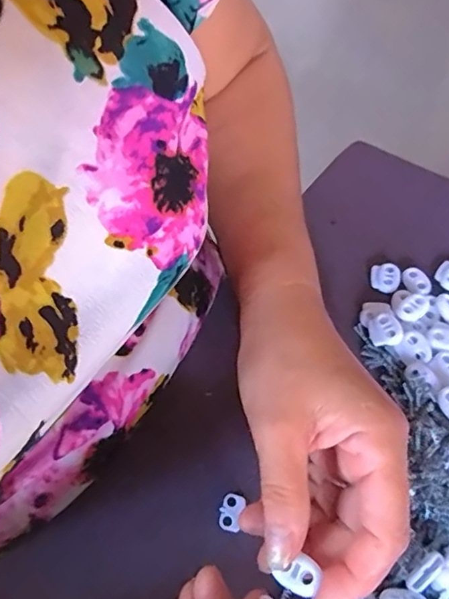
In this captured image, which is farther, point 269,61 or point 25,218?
point 269,61

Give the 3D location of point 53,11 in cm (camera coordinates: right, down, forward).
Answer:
(-5.7, -9.5, 16.6)

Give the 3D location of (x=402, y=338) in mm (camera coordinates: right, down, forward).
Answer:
(110, 24, 306)

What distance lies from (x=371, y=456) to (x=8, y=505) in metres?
0.18

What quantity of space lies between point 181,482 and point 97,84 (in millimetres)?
211

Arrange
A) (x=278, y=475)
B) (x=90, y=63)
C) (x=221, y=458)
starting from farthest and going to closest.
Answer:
(x=221, y=458)
(x=278, y=475)
(x=90, y=63)

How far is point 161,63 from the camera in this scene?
181 millimetres

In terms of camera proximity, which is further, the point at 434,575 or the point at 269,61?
the point at 269,61

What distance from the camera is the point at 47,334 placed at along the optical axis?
0.19 m

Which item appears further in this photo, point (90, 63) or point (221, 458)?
point (221, 458)

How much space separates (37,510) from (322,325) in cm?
17.2

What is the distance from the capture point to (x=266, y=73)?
0.33m

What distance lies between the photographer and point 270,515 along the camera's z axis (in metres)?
0.21

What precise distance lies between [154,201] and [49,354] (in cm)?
7.1

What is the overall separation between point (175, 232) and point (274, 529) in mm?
132

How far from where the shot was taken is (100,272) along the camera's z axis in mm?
194

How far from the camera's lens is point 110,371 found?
0.26 m

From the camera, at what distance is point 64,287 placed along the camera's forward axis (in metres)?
0.19

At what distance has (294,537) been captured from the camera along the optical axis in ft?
0.68

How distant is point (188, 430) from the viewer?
299mm

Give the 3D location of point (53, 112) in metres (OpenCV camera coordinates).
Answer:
(-0.061, -0.066, 0.178)

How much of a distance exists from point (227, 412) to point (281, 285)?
9.4 cm

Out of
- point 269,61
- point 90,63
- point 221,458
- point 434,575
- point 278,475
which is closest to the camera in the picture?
point 90,63
